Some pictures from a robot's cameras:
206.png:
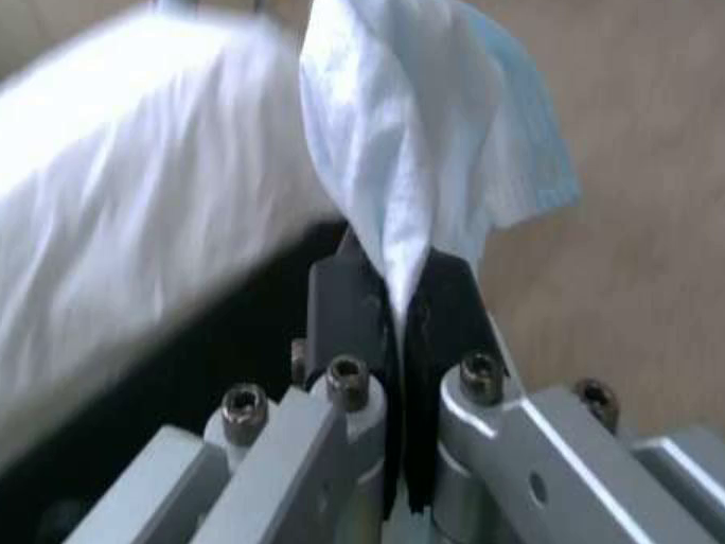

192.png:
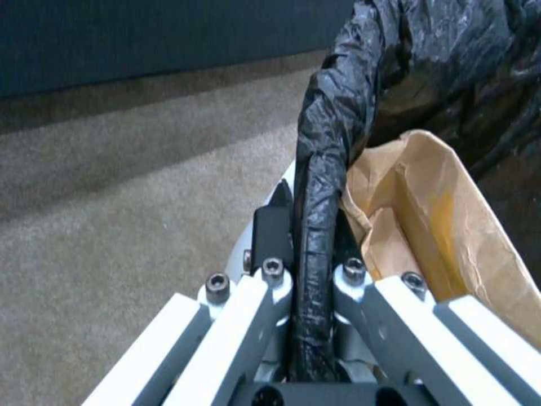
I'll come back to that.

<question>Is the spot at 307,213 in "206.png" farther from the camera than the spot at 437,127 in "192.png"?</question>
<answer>yes</answer>
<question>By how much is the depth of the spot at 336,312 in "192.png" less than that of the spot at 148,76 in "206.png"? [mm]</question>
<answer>489 millimetres</answer>
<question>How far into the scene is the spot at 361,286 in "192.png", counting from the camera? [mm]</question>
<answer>approximately 90 millimetres</answer>
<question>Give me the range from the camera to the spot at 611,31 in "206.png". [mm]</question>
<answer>approximately 1448 millimetres</answer>
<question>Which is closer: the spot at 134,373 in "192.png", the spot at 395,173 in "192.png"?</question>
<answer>the spot at 134,373 in "192.png"</answer>
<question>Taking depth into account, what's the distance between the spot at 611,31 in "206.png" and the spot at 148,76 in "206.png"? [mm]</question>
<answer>approximately 1318 millimetres</answer>
